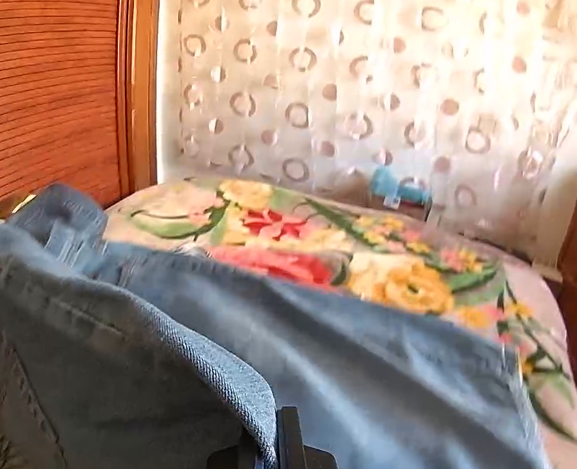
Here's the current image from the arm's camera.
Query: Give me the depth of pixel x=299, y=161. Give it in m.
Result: 2.056 m.
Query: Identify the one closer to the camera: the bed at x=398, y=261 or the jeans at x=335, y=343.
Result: The jeans.
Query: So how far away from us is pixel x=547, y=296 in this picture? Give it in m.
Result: 1.094 m.
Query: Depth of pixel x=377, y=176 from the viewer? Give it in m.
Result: 1.954 m.
